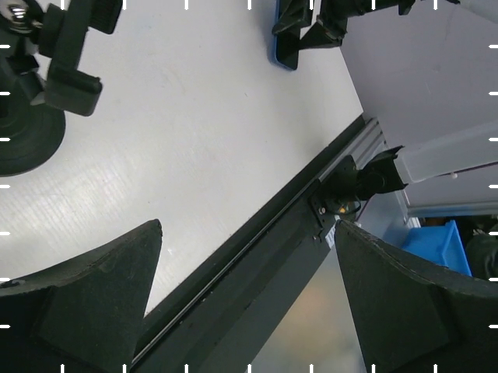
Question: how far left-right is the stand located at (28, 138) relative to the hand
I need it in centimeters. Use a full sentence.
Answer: Taken left-right from the claw, the stand located at (28, 138) is located 20.7 cm left.

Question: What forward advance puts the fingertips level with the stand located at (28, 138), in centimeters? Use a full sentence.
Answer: Only counting the approach direction, the stand located at (28, 138) is forward of the fingertip plane by 13.5 cm.

